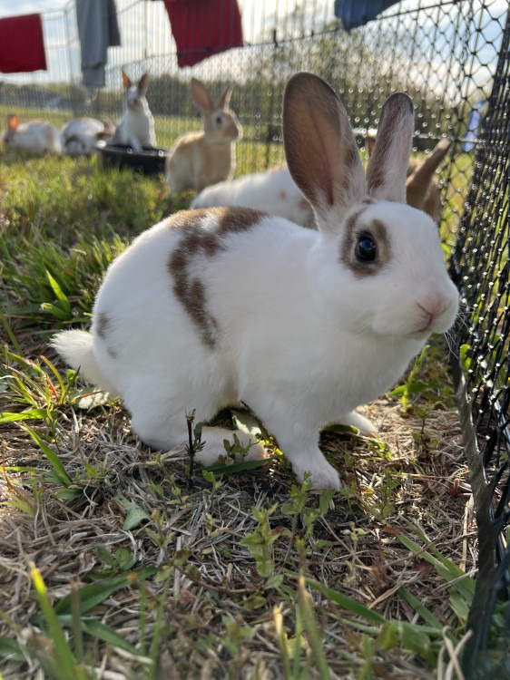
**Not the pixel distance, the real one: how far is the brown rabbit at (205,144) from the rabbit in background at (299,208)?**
483 millimetres

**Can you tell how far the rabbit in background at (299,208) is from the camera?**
1205 millimetres

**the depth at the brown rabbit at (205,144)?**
1625 millimetres

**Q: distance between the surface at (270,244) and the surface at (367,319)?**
125 millimetres

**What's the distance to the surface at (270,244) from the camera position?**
745 millimetres

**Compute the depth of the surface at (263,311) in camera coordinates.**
724 millimetres

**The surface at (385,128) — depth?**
721 millimetres

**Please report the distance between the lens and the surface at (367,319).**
667 millimetres

